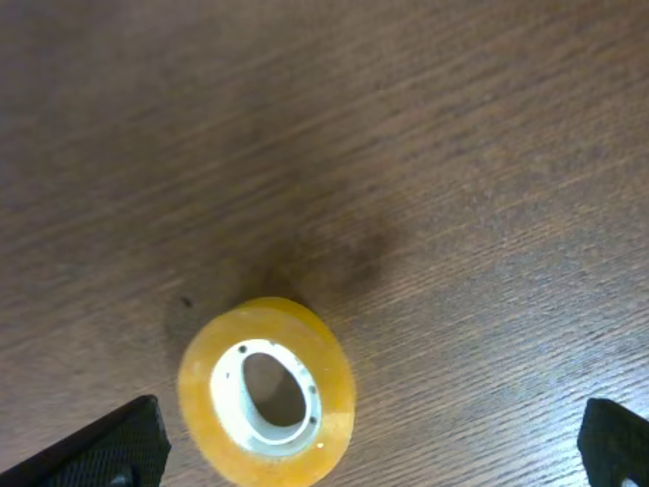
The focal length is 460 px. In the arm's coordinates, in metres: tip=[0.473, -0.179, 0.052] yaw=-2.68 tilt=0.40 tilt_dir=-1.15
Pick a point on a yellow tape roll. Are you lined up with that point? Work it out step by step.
Yellow tape roll: at (272, 458)
Spot straight below the gripper: (373, 348)
Gap right in the picture ≈ -0.031 m
Gap up in the picture ≈ -0.030 m
Picture right, in the arm's axes = (cos(yaw), sin(yaw)) = (cos(-2.68), sin(-2.68)) = (-0.895, -0.445)
Picture up, in the arm's axes = (-sin(yaw), cos(yaw)) = (0.445, -0.895)
Move = gap right × picture right + gap up × picture up = -0.031 × (-0.895, -0.445) + (-0.030) × (0.445, -0.895) = (0.014, 0.041) m
Target = tip + move = (0.473, -0.179) + (0.014, 0.041) = (0.487, -0.138) m
Distance to move = √(0.014² + 0.041²) = 0.043 m
Lined up (within 0.02 m)? 0.043 ≥ 0.02, so no
